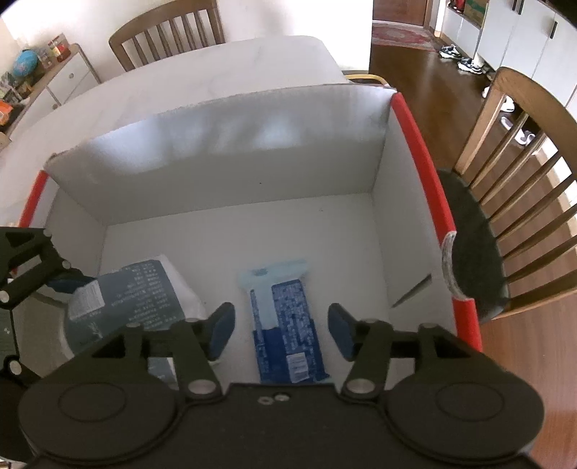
<question>how far away is the white box at [224, 173] from the camera in this shot
Round it.</question>
<answer>18 cm</answer>
<question>whether the spot at [440, 446] is farther from the viewer than the blue pack at [289, 325]</question>
<answer>no</answer>
<question>From the camera's point of view, which is nearer: the spot at [296, 317] or the spot at [450, 124]?</question>
<answer>the spot at [296, 317]</answer>
<question>Work out how far the blue pack at [289, 325] is from the white box at [224, 173]. Round it.</question>
<answer>11 cm</answer>
